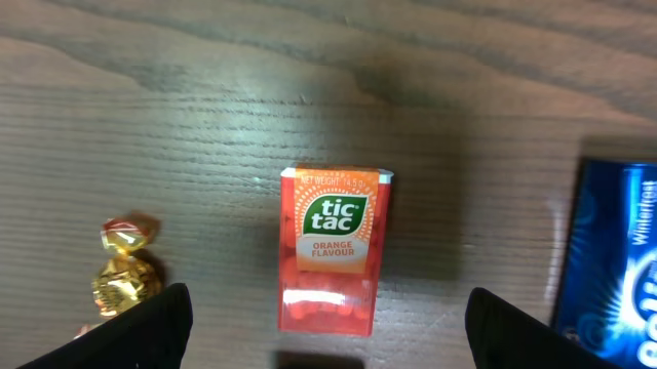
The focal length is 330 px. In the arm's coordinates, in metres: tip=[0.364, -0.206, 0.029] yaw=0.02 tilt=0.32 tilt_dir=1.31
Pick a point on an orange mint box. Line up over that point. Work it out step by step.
Orange mint box: at (334, 251)
Going straight down, the gripper lands at: (320, 271)
Error right in the image: about 0.005 m
Error up in the image: about 0.008 m
Image right, in the arm's axes = (cos(yaw), sin(yaw)) = (cos(0.02), sin(0.02)) = (1.000, 0.020)
Image up, in the arm's axes = (-sin(yaw), cos(yaw)) = (-0.020, 1.000)
Move = error right * image right + error up * image up = 0.005 * (1.000, 0.020) + 0.008 * (-0.020, 1.000) = (0.005, 0.008) m
Goal = tip + move = (0.364, -0.206) + (0.005, 0.008) = (0.369, -0.198) m
Length of the move = sqrt(0.005^2 + 0.008^2) = 0.009 m
Lined up before moving (within 0.02 m)? 0.009 < 0.02, so yes
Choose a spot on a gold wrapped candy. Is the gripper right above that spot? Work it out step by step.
Gold wrapped candy: at (126, 269)
Going straight down, the gripper lands at: (320, 271)
Error right in the image: about -0.073 m
Error up in the image: about -0.001 m
Image right, in the arm's axes = (cos(yaw), sin(yaw)) = (cos(0.02), sin(0.02)) = (1.000, 0.020)
Image up, in the arm's axes = (-sin(yaw), cos(yaw)) = (-0.020, 1.000)
Move = error right * image right + error up * image up = -0.073 * (1.000, 0.020) + (-0.001) * (-0.020, 1.000) = (-0.073, -0.002) m
Goal = tip + move = (0.364, -0.206) + (-0.073, -0.002) = (0.291, -0.208) m
Length of the move = sqrt((-0.073)^2 + (-0.002)^2) = 0.073 m
Lined up (within 0.02 m)? 0.073 >= 0.02, so no
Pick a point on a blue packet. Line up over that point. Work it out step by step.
Blue packet: at (616, 255)
Going straight down, the gripper lands at: (320, 271)
Error right in the image: about 0.097 m
Error up in the image: about 0.010 m
Image right, in the arm's axes = (cos(yaw), sin(yaw)) = (cos(0.02), sin(0.02)) = (1.000, 0.020)
Image up, in the arm's axes = (-sin(yaw), cos(yaw)) = (-0.020, 1.000)
Move = error right * image right + error up * image up = 0.097 * (1.000, 0.020) + 0.010 * (-0.020, 1.000) = (0.097, 0.012) m
Goal = tip + move = (0.364, -0.206) + (0.097, 0.012) = (0.461, -0.194) m
Length of the move = sqrt(0.097^2 + 0.012^2) = 0.098 m
Lined up before moving (within 0.02 m)? 0.098 >= 0.02, so no
